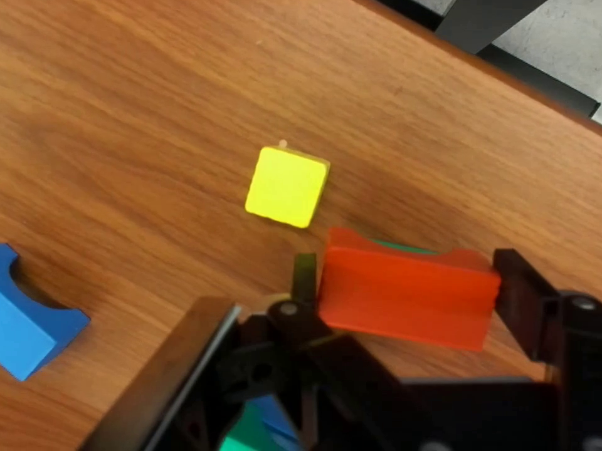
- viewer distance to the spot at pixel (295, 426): 11.2 centimeters
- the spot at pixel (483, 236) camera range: 22.2 centimeters
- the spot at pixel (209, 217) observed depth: 23.5 centimeters
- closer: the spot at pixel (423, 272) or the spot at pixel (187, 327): the spot at pixel (187, 327)
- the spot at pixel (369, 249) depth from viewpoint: 16.0 centimeters
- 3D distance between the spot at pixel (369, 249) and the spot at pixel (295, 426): 6.8 centimeters
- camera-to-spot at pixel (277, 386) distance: 11.9 centimeters
